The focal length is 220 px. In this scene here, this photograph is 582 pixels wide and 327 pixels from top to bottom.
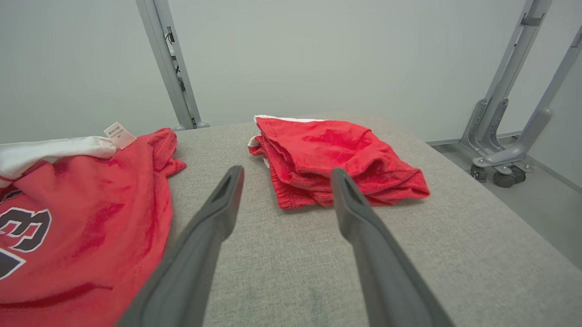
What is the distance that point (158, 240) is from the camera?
176 millimetres

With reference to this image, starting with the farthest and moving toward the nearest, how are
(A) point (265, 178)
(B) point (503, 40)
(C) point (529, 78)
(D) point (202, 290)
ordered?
(C) point (529, 78) → (B) point (503, 40) → (A) point (265, 178) → (D) point (202, 290)

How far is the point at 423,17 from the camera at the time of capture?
23.10 inches

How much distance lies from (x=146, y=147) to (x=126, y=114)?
468 mm

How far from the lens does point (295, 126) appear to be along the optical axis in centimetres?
28.9

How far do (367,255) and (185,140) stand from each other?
345 mm

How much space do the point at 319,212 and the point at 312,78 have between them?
0.518 m

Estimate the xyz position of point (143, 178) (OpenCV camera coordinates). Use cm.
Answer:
(-14.8, 1.8, 22.2)

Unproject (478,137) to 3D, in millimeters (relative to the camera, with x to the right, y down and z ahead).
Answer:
(714, -87, 823)

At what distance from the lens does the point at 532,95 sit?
2.468 feet

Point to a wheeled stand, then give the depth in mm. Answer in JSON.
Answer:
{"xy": [500, 159], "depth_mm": 716}

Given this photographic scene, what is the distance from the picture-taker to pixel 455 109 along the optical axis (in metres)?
0.769

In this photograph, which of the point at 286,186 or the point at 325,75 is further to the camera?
the point at 325,75

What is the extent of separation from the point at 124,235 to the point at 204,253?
0.158 m

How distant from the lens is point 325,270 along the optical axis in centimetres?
16.9

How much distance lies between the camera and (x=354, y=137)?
27.5 centimetres

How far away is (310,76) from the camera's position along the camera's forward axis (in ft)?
2.090

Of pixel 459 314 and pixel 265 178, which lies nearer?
pixel 459 314

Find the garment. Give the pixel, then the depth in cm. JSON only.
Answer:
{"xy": [91, 205], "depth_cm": 20.2}
